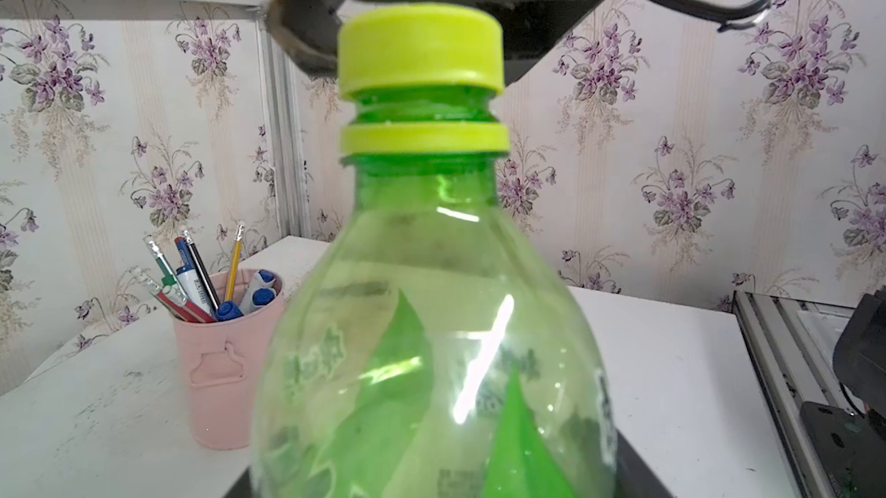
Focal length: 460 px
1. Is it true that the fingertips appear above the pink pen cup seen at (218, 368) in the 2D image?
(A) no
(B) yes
(A)
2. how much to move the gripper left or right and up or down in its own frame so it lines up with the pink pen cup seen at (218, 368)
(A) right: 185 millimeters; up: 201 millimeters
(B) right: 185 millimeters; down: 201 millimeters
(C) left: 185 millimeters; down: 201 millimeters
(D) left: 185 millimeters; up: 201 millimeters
(C)
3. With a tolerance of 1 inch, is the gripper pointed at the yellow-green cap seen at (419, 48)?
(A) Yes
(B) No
(B)
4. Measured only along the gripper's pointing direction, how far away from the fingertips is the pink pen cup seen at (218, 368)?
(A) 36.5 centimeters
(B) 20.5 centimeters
(B)
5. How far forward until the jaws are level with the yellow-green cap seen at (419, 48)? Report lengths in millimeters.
11 millimeters
